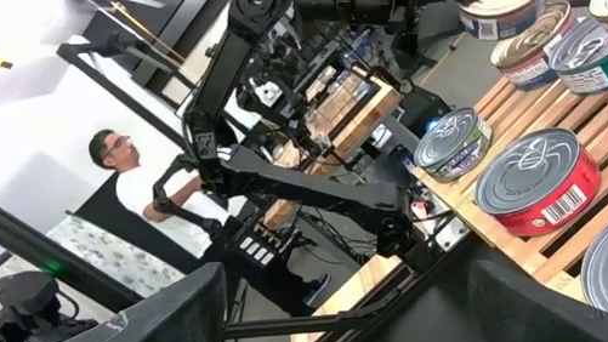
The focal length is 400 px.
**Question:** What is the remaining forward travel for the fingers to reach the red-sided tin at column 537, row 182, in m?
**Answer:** Approximately 0.18 m.

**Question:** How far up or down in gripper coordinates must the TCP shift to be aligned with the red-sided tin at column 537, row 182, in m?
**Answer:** Down 0.02 m.

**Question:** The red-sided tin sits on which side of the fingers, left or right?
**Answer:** Right.

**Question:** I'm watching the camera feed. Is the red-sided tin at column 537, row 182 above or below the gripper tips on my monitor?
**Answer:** Above.

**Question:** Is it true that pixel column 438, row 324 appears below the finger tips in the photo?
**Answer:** Yes.

